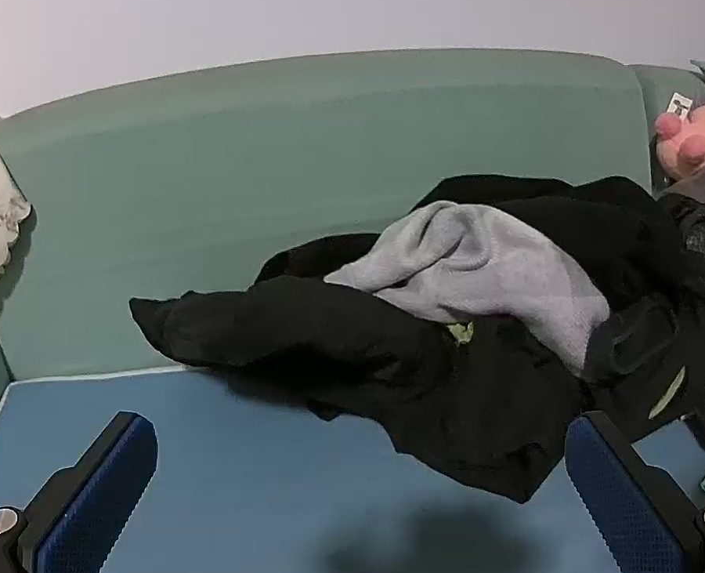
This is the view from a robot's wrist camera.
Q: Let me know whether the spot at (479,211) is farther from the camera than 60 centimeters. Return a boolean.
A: False
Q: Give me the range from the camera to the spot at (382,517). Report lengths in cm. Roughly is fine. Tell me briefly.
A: It's 41 centimeters away.
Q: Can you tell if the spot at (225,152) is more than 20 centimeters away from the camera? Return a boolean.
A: True
